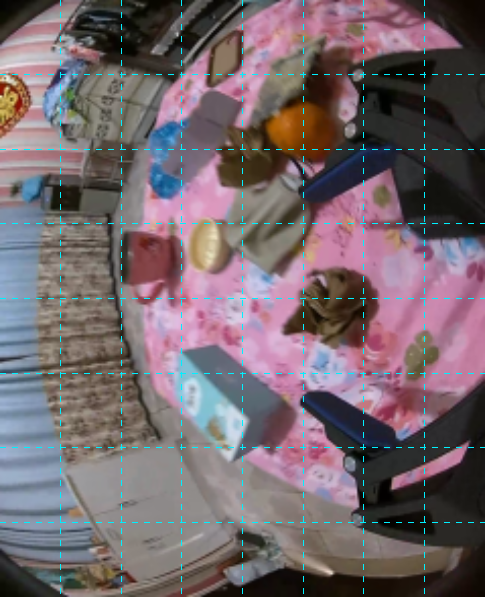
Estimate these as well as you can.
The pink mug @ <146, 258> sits 28.3 centimetres from the camera.
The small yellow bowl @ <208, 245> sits 25.0 centimetres from the camera.
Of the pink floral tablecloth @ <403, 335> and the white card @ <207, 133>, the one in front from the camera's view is the pink floral tablecloth.
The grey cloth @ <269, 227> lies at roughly 17.0 centimetres from the camera.
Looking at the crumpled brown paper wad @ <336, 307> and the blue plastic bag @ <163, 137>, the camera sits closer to the crumpled brown paper wad.
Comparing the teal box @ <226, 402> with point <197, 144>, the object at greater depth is point <197, 144>.
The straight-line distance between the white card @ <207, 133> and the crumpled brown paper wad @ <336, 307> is 23.7 centimetres.
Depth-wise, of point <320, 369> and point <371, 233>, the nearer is point <371, 233>.
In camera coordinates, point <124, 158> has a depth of 203.4 centimetres.
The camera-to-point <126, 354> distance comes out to 204.6 centimetres.
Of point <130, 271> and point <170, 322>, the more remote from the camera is point <170, 322>.
